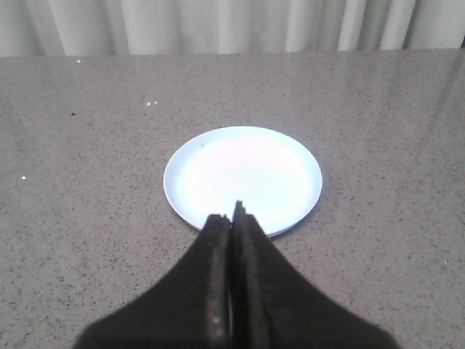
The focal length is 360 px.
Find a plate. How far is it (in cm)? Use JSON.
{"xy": [257, 166], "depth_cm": 45.2}
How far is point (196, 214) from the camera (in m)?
0.389
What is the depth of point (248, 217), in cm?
11.7
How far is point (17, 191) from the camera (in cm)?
42.8
